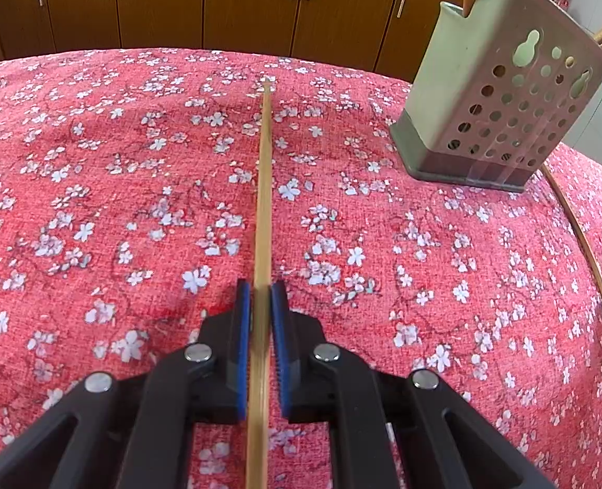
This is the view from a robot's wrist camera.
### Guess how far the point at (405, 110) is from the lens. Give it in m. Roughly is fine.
Approximately 0.20 m.

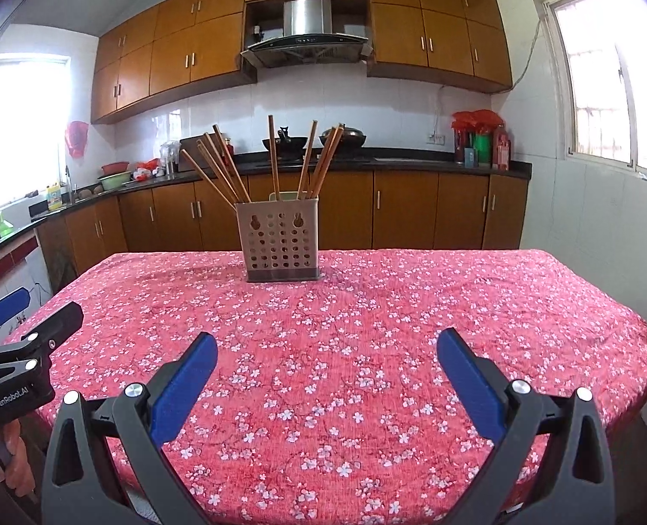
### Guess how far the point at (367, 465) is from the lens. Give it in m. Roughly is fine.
Approximately 0.16 m.

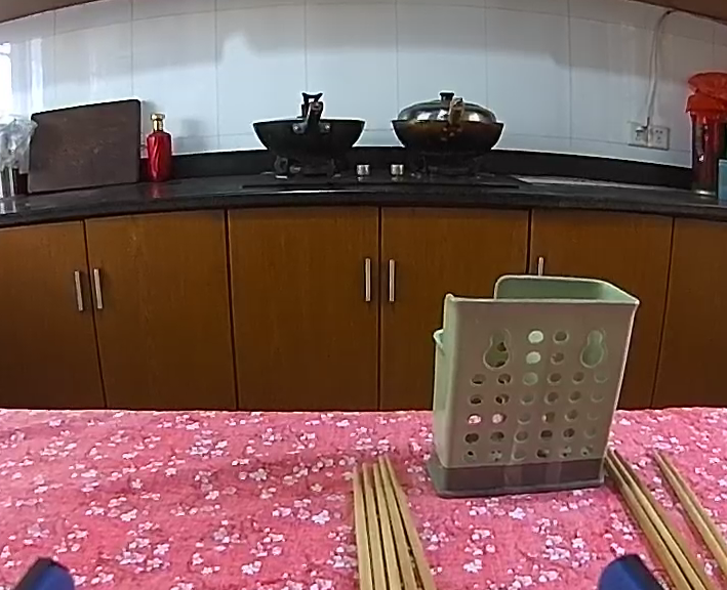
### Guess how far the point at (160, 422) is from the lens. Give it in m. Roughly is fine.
Approximately 0.53 m.

